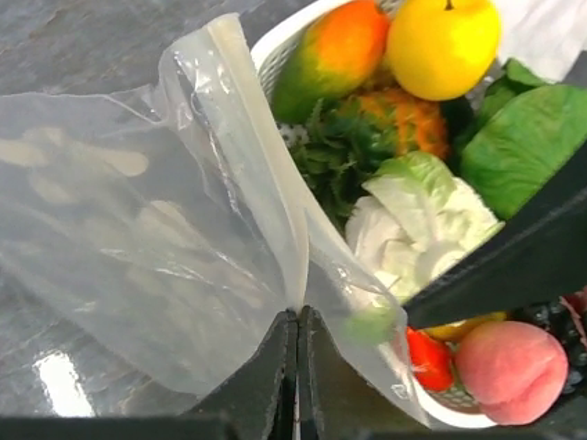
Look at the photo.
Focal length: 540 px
Using depth, how far is the spot at <510, 282> from the spot at <428, 305>? -> 1.0 in
Report the point-to-point distance between the spot at <122, 61> and the spot at <100, 400>. -> 10.9 in
Depth estimate for the spot at <71, 11>, please. -> 18.2 in
Need to know the nearer one: the spot at <122, 61> or the spot at <510, 282>. -> the spot at <510, 282>
Find the distance between the spot at <555, 260> and the camera. -> 6.5 in
Which one is more distant from the lens: the spot at <100, 400> or the spot at <428, 305>? -> the spot at <100, 400>
How far do you reckon the spot at <35, 346> is from the spot at <555, 260>? -> 14.9 in
What is the distance between the camera and the spot at <35, 346>? -> 16.1 in
